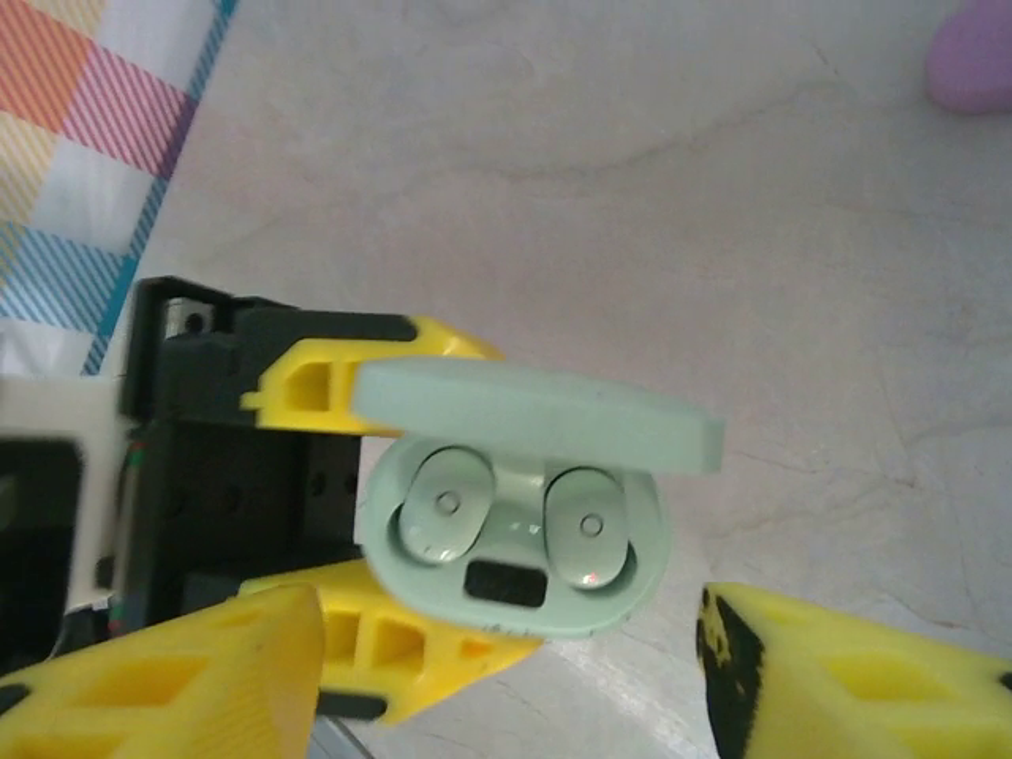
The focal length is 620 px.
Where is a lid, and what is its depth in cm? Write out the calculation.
Pixel: (538, 416)
Edges: (354, 383), (722, 445)
Span in pixels = √((722 − 354)² + (445 − 383)²) = 373 px
Physical span ≈ 5.3 cm
Distance = focal length × physical span / span in pixels = 620 × 5.3 / 373 = 8.8 cm
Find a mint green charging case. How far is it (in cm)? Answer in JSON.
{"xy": [516, 554], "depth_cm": 11.5}
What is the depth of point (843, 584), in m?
0.259
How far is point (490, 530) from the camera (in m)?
0.116
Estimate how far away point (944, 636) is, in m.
0.239
